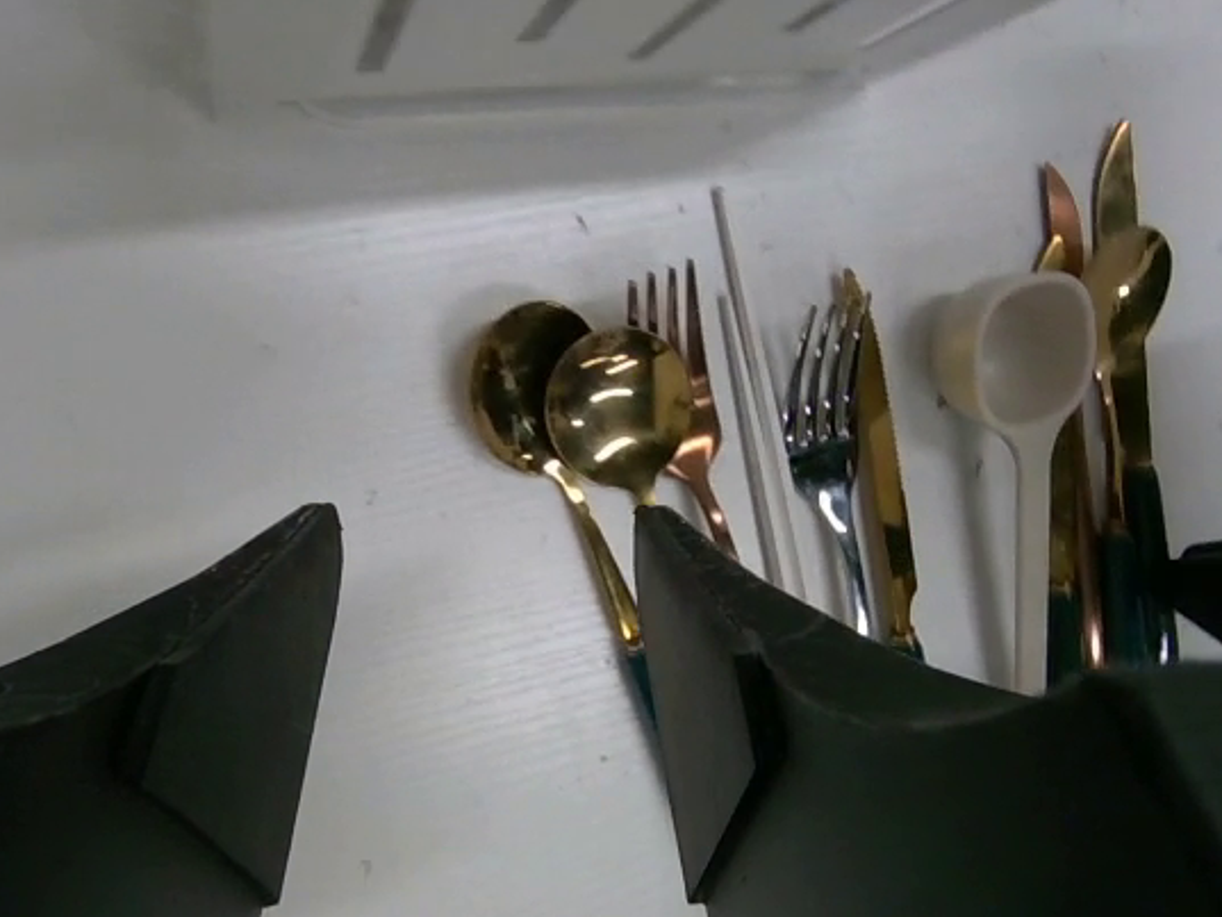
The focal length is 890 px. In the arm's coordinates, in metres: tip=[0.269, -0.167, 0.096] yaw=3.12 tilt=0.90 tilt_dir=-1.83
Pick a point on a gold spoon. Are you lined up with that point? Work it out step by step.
Gold spoon: pixel (617, 401)
Going straight down, the gripper lands at: (400, 482)
Error right in the image ≈ 0.049 m
Error up in the image ≈ 0.021 m
Image right, in the arm's axes = (cos(yaw), sin(yaw)) = (cos(3.12), sin(3.12)) = (-1.000, 0.022)
Image up, in the arm's axes = (-sin(yaw), cos(yaw)) = (-0.022, -1.000)
Move = error right * image right + error up * image up = 0.049 * (-1.000, 0.022) + 0.021 * (-0.022, -1.000) = (-0.049, -0.020) m
Target = tip + move = (0.269, -0.167) + (-0.049, -0.020) = (0.220, -0.187) m
Distance to move = sqrt((-0.049)^2 + (-0.020)^2) = 0.053 m
Lined up (within 0.02 m)? 0.053 >= 0.02, so no
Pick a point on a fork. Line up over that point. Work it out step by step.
Fork: pixel (695, 458)
Going straight down, the gripper lands at: (400, 482)
Error right in the image ≈ 0.083 m
Error up in the image ≈ 0.005 m
Image right, in the arm's axes = (cos(yaw), sin(yaw)) = (cos(3.12), sin(3.12)) = (-1.000, 0.022)
Image up, in the arm's axes = (-sin(yaw), cos(yaw)) = (-0.022, -1.000)
Move = error right * image right + error up * image up = 0.083 * (-1.000, 0.022) + 0.005 * (-0.022, -1.000) = (-0.083, -0.003) m
Target = tip + move = (0.269, -0.167) + (-0.083, -0.003) = (0.186, -0.170) m
Distance to move = sqrt((-0.083)^2 + (-0.003)^2) = 0.083 m
Lined up already (within 0.02 m)? 0.083 >= 0.02, so no
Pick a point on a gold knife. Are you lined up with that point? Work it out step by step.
Gold knife: pixel (877, 419)
Going straight down, the gripper lands at: (400, 482)
Error right in the image ≈ 0.146 m
Error up in the image ≈ 0.014 m
Image right, in the arm's axes = (cos(yaw), sin(yaw)) = (cos(3.12), sin(3.12)) = (-1.000, 0.022)
Image up, in the arm's axes = (-sin(yaw), cos(yaw)) = (-0.022, -1.000)
Move = error right * image right + error up * image up = 0.146 * (-1.000, 0.022) + 0.014 * (-0.022, -1.000) = (-0.146, -0.011) m
Target = tip + move = (0.269, -0.167) + (-0.146, -0.011) = (0.123, -0.178) m
Distance to move = sqrt((-0.146)^2 + (-0.011)^2) = 0.146 m
Lined up (within 0.02 m)? 0.146 >= 0.02, so no
